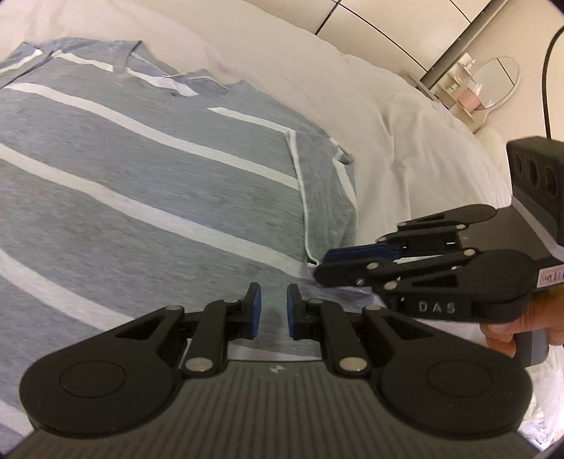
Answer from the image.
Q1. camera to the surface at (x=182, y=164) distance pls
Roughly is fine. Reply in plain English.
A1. Maybe 199 mm.

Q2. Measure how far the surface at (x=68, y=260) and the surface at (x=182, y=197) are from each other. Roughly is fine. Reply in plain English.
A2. About 95 mm.

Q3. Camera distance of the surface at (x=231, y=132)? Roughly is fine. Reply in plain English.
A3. I'd say 246 mm.

